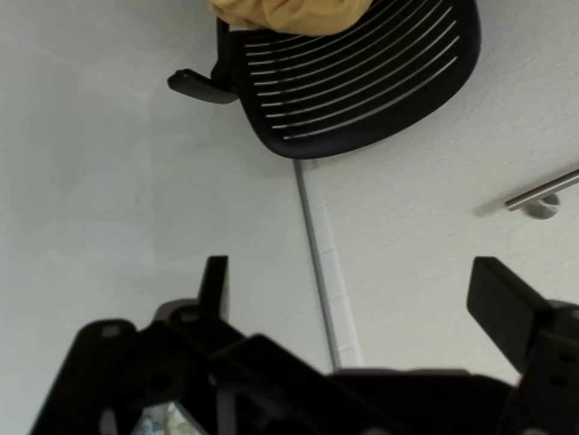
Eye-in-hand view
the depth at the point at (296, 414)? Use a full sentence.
The depth of the point at (296, 414) is 7.7 centimetres.
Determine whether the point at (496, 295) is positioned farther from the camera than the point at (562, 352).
yes
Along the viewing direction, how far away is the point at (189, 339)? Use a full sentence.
From where the picture was taken, the point at (189, 339) is about 10.5 centimetres away.
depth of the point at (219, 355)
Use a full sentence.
From the viewpoint of this photo, the point at (219, 355) is 9.3 centimetres away.
